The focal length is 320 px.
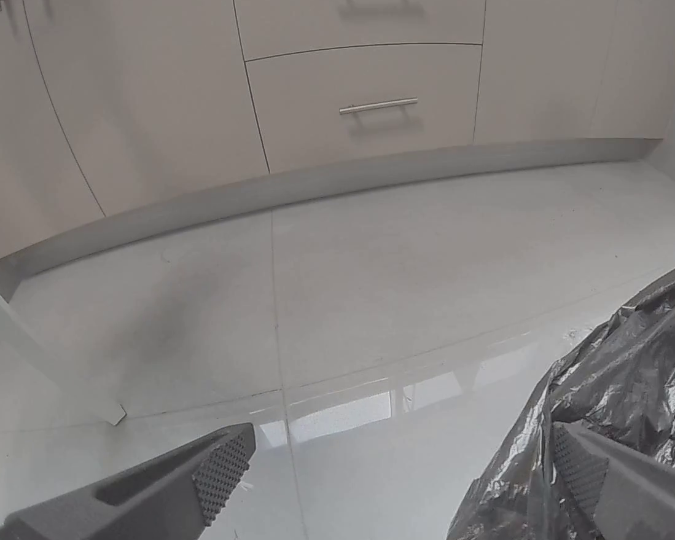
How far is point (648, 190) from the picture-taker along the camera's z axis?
25.84 inches

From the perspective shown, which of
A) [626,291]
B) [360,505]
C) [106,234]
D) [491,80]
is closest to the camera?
[360,505]

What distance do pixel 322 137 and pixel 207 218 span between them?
34.4 cm

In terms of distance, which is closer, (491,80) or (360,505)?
(360,505)

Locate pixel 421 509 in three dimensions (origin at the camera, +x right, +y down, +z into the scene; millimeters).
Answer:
(79, 257, 280)

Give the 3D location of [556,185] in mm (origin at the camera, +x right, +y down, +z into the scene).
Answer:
(579, -234, 706)

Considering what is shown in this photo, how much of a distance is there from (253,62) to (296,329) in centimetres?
45.8

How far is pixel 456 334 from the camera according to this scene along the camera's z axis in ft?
1.43

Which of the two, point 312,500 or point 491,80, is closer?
point 312,500

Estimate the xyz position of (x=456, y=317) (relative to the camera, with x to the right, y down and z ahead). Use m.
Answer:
(0.180, 0.073, 0.459)

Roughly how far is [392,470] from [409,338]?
189 mm

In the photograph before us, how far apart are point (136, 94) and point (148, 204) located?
0.741 feet

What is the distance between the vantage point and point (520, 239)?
570mm

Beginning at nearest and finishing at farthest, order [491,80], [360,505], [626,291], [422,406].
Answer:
1. [360,505]
2. [422,406]
3. [626,291]
4. [491,80]

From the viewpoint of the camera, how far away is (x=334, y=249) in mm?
620

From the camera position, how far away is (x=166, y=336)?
51.8cm

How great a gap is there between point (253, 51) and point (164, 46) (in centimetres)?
15.6

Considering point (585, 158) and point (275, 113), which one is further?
point (585, 158)

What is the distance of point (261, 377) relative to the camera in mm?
437

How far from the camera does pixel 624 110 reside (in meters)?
0.61

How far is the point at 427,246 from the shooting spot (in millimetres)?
592

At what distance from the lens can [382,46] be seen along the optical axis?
1.657 ft

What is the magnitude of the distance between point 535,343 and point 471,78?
53.3cm
